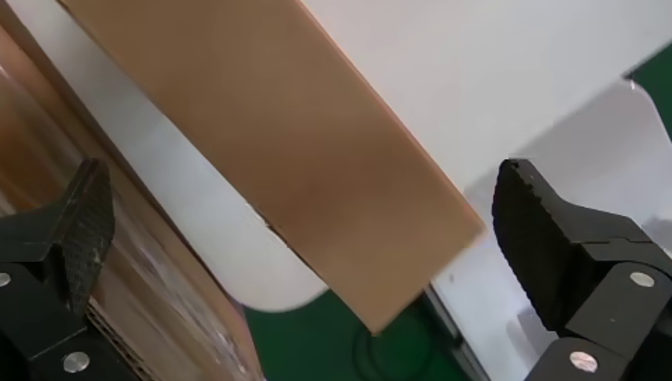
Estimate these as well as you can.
Query: Estimate the camera's range to the surface at (421, 72). A rough figure will do. Tell me briefly.
Result: 0.50 metres from the camera.
Query: The surface at (414, 99) is how far from the camera? A rough figure will do. Tell me briefly.
Result: About 0.50 metres from the camera.
Query: depth from camera for the surface at (628, 22)
A rough figure will do. Tell me briefly.
Result: Depth: 0.55 metres.
Query: Please report the distance between the lens and the surface at (582, 27). A rough figure will do. Tell me briefly.
Result: I'd estimate 0.54 metres.
Query: please estimate depth for the surface at (582, 60)
A rough figure will do. Tell me briefly.
Result: The depth is 0.55 metres.
Query: How far off is the surface at (628, 13) from whoever took this picture? A rough figure will do. Tell me briefly.
Result: I'd estimate 0.55 metres.
Query: depth of the surface at (424, 53)
A rough figure will do. Tell me briefly.
Result: 0.49 metres.
